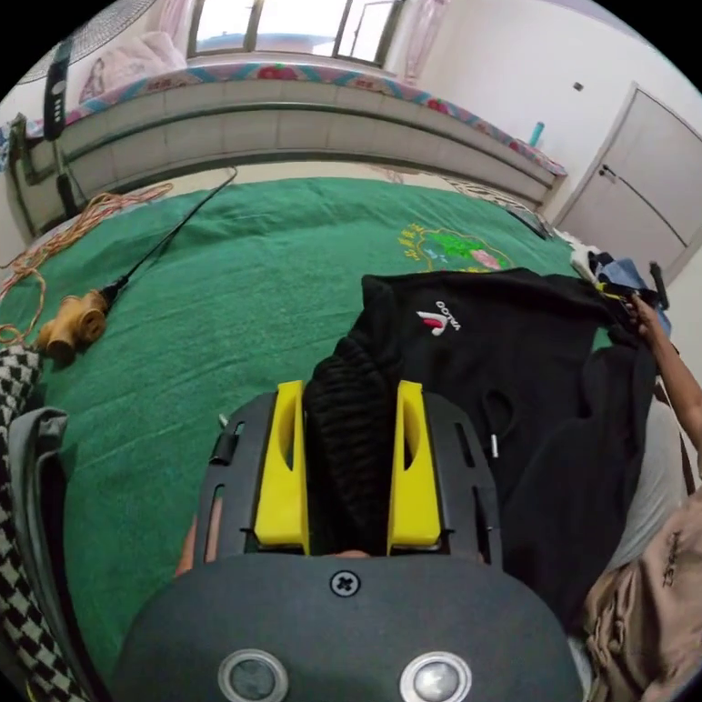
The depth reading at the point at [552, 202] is 171.4 centimetres.
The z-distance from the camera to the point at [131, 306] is 23.4 centimetres.
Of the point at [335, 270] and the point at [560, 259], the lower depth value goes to the point at [335, 270].
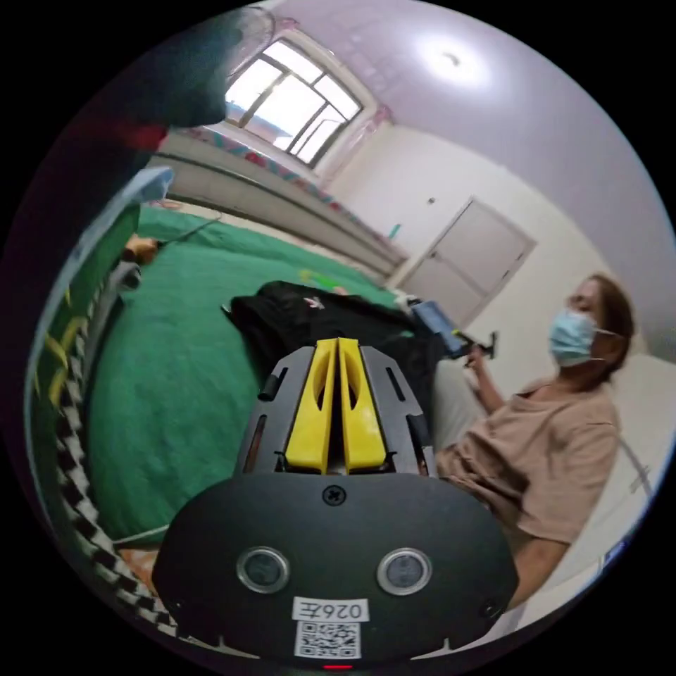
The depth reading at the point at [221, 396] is 21.4 centimetres.
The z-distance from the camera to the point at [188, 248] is 36.8 centimetres.
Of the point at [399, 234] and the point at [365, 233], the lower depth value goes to the point at [365, 233].
